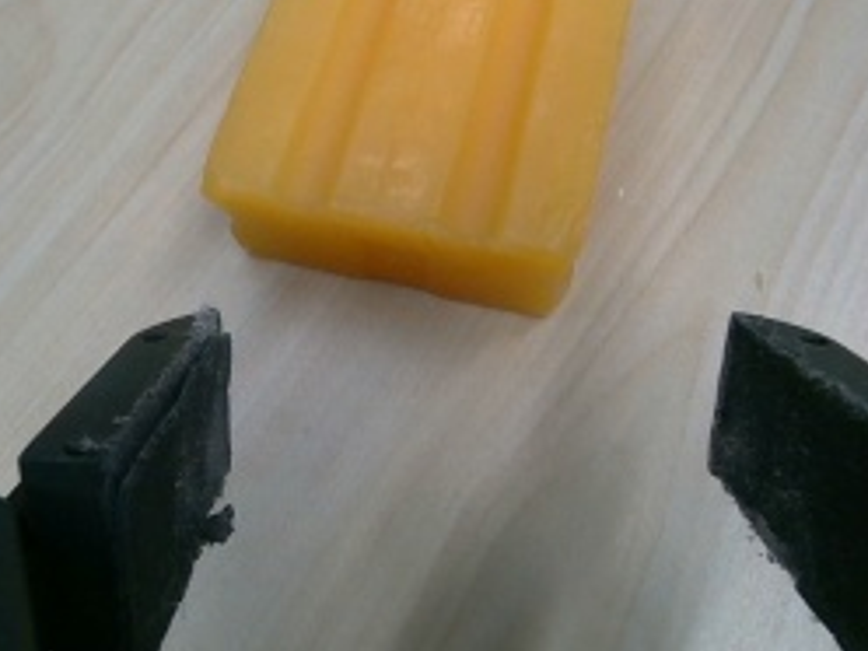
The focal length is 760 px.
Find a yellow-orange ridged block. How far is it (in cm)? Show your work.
Pixel: (404, 166)
Endpoints: (257, 40), (608, 108)
Apparent span = √((608 − 257)² + (108 − 40)²) = 358 px
Physical span ≈ 6.9 cm
Depth = focal length × physical span ÷ apparent span = 760 × 6.9 ÷ 358 = 14.6 cm
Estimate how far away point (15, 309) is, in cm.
16.7
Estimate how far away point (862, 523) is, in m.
0.074
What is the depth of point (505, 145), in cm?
13.8
